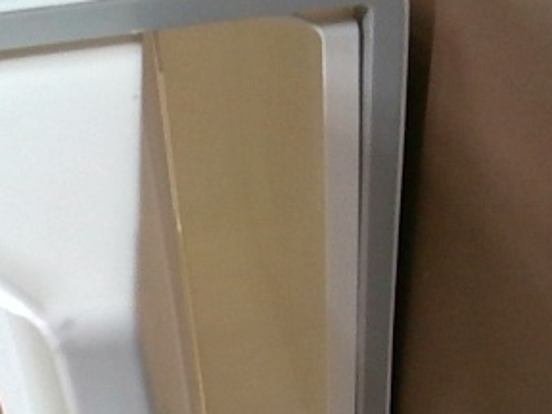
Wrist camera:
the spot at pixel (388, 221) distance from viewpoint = 27.4 centimetres
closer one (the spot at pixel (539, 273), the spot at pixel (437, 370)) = the spot at pixel (539, 273)
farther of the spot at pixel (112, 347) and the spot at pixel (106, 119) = the spot at pixel (106, 119)
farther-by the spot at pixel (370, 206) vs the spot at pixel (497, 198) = 6.5 centimetres
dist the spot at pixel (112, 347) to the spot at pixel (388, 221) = 17.8 centimetres
